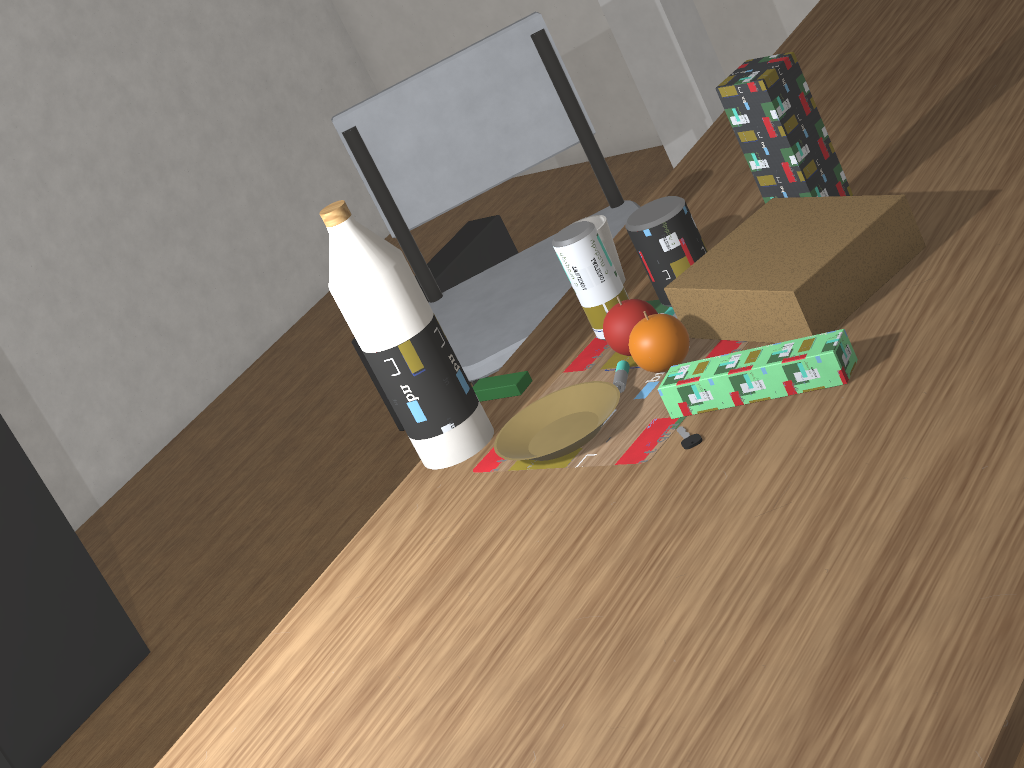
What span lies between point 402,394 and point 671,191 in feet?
2.110

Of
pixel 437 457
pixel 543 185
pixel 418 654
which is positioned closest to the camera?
pixel 418 654

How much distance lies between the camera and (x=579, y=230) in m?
2.248

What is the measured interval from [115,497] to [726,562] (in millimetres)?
3353

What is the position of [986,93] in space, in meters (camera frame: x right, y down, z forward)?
(0.583, -0.357, 2.442)

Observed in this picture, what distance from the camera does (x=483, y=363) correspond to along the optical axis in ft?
10.889

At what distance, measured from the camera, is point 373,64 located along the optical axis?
574.2 centimetres

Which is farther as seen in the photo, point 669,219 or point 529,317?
point 529,317

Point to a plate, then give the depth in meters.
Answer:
(557, 422), 2.150 meters

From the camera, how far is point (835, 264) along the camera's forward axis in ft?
6.729

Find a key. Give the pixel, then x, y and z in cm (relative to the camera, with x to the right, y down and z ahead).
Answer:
(689, 439), at (17.7, 5.5, 197.9)

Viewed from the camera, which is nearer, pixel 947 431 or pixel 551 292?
pixel 947 431

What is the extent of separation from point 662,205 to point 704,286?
0.176 metres

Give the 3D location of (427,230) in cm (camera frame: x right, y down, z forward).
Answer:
(-24.0, -43.6, 564.3)

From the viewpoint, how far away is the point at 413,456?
4.302m

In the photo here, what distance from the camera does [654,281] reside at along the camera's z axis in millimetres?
2284

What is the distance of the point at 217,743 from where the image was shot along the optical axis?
73.74 inches

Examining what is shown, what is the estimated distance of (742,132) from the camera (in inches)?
88.36

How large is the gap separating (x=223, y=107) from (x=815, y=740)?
410.3 centimetres
